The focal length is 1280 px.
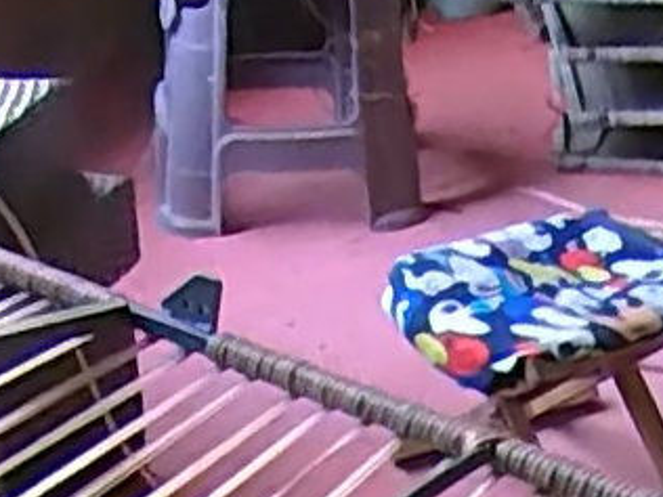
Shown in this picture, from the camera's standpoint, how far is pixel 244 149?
6.080 feet

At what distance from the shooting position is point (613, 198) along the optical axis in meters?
2.00

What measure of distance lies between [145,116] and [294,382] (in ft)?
4.97

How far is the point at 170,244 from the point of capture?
1973 mm

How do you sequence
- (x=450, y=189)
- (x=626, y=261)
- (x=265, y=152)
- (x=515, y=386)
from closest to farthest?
(x=515, y=386), (x=626, y=261), (x=265, y=152), (x=450, y=189)

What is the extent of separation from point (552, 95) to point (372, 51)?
1.452ft

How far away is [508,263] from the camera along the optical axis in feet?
4.12

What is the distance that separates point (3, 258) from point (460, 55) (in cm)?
186.6

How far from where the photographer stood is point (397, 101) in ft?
5.75

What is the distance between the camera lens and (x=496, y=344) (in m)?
1.13

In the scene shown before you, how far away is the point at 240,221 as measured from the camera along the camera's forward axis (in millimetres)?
1907

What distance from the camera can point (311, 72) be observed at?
7.171 feet

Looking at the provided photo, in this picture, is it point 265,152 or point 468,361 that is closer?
point 468,361

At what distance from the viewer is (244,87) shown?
2.19 m

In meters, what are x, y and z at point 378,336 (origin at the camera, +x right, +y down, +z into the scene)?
(0.060, 0.112, 1.633)

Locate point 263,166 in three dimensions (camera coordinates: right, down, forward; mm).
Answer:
(-99, -118, 1850)

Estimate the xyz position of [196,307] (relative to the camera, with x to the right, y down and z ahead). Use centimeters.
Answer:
(-8.4, 3.7, 79.8)

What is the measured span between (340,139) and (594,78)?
0.49 meters

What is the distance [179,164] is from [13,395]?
45.66 inches

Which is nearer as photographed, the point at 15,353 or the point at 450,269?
the point at 15,353

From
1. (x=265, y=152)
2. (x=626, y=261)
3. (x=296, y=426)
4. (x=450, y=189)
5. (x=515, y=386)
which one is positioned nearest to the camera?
(x=296, y=426)

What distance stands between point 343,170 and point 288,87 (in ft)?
1.34

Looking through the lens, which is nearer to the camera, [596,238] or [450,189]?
[596,238]
